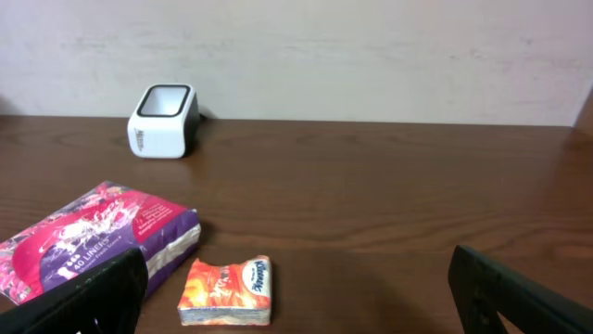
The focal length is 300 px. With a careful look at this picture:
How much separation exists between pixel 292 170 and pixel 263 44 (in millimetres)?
244

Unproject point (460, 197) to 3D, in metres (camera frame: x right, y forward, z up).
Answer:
(0.218, 0.390, -0.041)

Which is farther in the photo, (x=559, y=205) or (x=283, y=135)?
(x=283, y=135)

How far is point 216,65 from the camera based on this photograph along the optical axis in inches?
21.81

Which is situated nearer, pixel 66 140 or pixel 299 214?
pixel 299 214

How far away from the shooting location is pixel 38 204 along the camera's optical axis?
371mm

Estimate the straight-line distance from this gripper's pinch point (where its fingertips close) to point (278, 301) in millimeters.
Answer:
187

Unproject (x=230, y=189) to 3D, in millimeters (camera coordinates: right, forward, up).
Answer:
(-85, 401, -32)

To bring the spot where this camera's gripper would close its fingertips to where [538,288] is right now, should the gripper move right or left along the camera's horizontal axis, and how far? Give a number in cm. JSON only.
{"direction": "right", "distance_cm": 5.6}

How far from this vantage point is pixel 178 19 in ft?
1.689

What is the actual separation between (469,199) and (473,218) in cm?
3.9

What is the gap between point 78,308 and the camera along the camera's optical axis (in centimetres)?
6.5

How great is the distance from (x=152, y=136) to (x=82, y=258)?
0.852ft

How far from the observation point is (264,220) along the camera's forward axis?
0.351 meters

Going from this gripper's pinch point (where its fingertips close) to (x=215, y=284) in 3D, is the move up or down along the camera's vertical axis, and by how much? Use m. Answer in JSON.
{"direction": "down", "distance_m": 0.059}

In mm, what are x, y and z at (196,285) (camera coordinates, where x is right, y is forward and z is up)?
(-77, 238, -95)

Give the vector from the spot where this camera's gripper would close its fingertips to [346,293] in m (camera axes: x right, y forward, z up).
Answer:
(0.047, 0.174, -0.080)

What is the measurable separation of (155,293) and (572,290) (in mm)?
377

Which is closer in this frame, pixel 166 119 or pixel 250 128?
pixel 166 119

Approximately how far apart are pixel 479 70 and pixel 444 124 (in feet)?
0.369

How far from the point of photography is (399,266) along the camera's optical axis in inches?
11.58

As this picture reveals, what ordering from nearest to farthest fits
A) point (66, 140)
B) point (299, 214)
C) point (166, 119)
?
point (299, 214) < point (166, 119) < point (66, 140)

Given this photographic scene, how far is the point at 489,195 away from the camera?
0.395m

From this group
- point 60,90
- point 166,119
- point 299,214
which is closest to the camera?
point 299,214

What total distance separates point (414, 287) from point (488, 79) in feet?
1.498

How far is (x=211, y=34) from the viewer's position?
526 millimetres

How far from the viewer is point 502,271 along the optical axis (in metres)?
0.075
